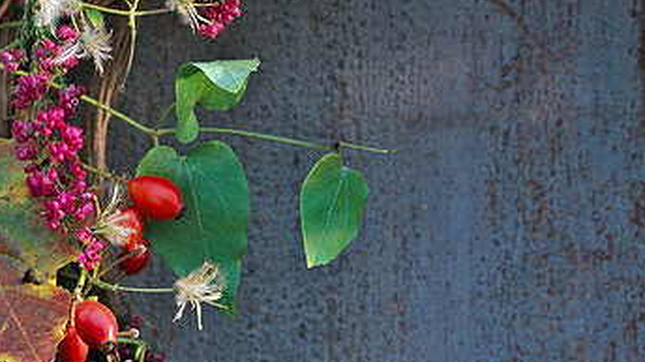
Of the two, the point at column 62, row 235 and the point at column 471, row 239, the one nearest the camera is the point at column 62, row 235.
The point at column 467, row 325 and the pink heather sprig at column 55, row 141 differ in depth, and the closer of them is the pink heather sprig at column 55, row 141.
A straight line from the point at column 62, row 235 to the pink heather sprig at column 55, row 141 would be 2.5 cm long.
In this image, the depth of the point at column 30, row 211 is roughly 48.8 cm.
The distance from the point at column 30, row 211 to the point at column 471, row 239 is 15.2 cm.
